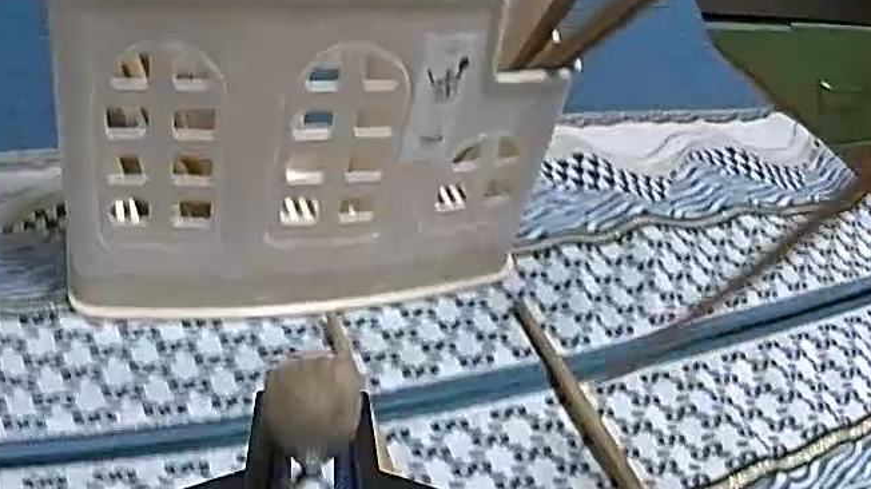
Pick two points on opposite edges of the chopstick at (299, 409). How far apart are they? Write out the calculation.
True size ≈ 1.5 cm
Endpoints: (264, 423), (364, 384)
Size in the image = √((364 − 264)² + (423 − 384)²) = 107 px
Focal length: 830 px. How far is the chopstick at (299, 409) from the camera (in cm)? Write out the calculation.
Distance from the camera = focal length × true size / size in the image = 830 × 1.5 / 107 = 11.6 cm
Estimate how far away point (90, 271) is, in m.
0.305
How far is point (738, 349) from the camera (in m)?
0.347
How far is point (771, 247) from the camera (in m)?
0.399
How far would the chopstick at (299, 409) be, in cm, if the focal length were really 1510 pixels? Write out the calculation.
Distance from the camera = focal length × true size / size in the image = 1510 × 1.5 / 107 = 21.2 cm
